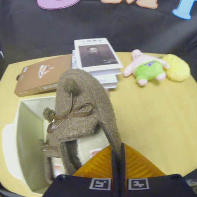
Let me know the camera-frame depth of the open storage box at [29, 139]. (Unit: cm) 27.7 cm
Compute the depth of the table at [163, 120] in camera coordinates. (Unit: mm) 428 mm
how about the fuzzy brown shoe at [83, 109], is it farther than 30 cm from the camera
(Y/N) N
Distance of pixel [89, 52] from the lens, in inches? 19.3 in
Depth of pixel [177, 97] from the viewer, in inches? 19.7 in
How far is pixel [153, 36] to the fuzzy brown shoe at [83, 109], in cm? 85.0 cm
